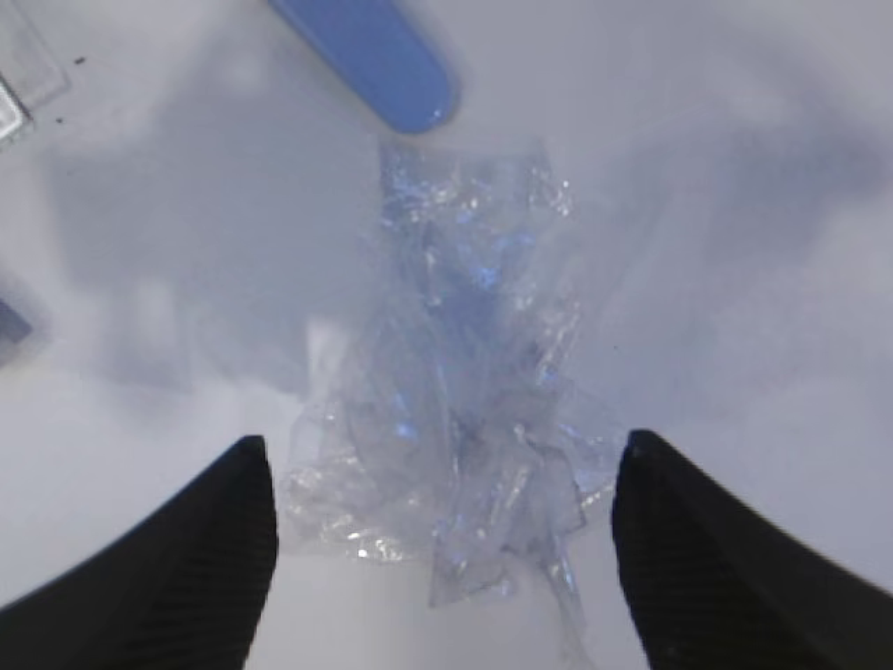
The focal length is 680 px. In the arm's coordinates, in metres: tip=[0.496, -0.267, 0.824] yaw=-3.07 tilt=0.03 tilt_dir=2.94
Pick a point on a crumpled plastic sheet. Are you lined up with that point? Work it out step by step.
Crumpled plastic sheet: pixel (459, 420)
Going straight down, the gripper lands at: (435, 360)
Gap right in the picture ≈ 0.005 m
Gap up in the picture ≈ -0.015 m
Picture right, in the arm's axes = (cos(yaw), sin(yaw)) = (cos(-3.07), sin(-3.07)) = (-0.997, -0.072)
Picture up, in the arm's axes = (-sin(yaw), cos(yaw)) = (0.072, -0.997)
Move = gap right × picture right + gap up × picture up = 0.005 × (-0.997, -0.072) + (-0.015) × (0.072, -0.997) = (-0.006, 0.015) m
Target = tip + move = (0.496, -0.267) + (-0.006, 0.015) = (0.490, -0.252) m
Length of the move = √((-0.006)² + 0.015²) = 0.016 m
Lined up (within 0.02 m)? 0.016 < 0.02, so yes
